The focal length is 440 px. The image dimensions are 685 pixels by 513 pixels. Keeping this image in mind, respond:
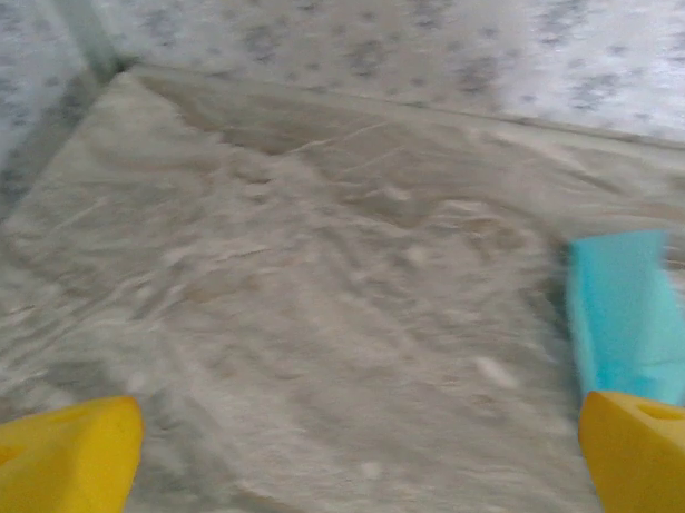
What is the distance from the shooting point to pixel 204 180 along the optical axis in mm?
418

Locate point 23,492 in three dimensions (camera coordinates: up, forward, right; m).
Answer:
(-0.034, 0.064, -0.046)

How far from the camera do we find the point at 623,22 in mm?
364

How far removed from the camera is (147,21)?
0.477 metres

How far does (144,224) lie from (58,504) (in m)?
0.355

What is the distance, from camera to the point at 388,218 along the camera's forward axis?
39.3 cm

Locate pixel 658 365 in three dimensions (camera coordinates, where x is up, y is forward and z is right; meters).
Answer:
(-0.079, 0.307, 0.228)

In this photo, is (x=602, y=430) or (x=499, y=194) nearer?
(x=602, y=430)

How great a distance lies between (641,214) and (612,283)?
114mm

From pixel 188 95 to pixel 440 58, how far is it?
10.70 inches

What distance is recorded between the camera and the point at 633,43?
14.79 inches

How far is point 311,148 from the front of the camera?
43.7cm

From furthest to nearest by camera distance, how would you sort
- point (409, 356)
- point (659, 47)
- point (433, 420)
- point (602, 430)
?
point (659, 47) > point (409, 356) > point (433, 420) > point (602, 430)

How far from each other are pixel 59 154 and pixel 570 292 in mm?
487

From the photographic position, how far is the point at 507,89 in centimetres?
44.1

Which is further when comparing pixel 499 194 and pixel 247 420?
pixel 499 194

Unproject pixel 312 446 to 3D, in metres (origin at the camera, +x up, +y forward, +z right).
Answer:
(-0.129, 0.296, -0.020)

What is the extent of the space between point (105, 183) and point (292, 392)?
0.273 m

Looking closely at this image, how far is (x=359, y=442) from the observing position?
0.976 ft

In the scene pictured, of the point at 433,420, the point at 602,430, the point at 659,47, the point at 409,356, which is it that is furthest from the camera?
the point at 659,47

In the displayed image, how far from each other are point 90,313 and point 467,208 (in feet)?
1.083

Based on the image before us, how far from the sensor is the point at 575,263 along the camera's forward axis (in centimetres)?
33.9

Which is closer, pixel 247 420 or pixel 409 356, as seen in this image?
pixel 247 420
